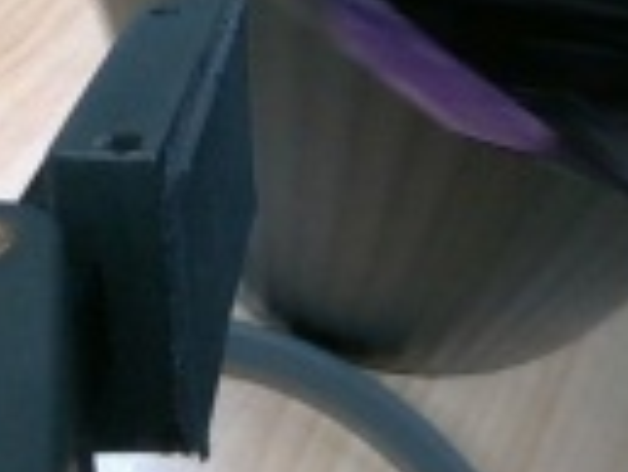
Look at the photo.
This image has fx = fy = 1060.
Query: hey which is further back, the surface at (153, 94) or the surface at (464, 357)
Result: It's the surface at (464, 357).
Query: Is the surface at (533, 255) less than 170mm away from where the picture was taken? Reply YES or NO.
Result: NO.
Query: Depth reading at the surface at (182, 362)?
Result: That's 88mm.
Query: Is the surface at (542, 313) more remote from the camera than the surface at (250, 464)? Reply YES or NO.
Result: NO.
Query: Given 200mm, is the surface at (348, 284) nearer the camera than that? Reply YES or NO.
Result: NO.
